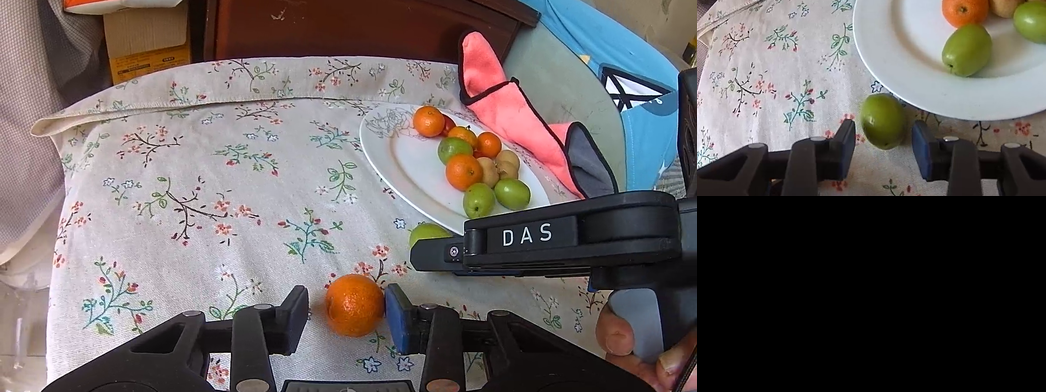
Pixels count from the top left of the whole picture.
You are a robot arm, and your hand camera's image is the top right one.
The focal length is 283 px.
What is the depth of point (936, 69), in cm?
17.9
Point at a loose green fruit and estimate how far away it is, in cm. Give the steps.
Position in the image: (882, 121)
Edge pixels: (862, 129), (906, 111)
Size in the image = sqrt((906 - 862)^2 + (129 - 111)^2) = 48 px
Actual size ≈ 2.6 cm
Distance = focal length * actual size / size in the image = 283 * 2.6 / 48 = 15.3 cm
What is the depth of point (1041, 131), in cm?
14.0
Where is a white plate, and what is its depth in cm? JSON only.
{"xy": [900, 32], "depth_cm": 20.8}
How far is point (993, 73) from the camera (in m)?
0.17
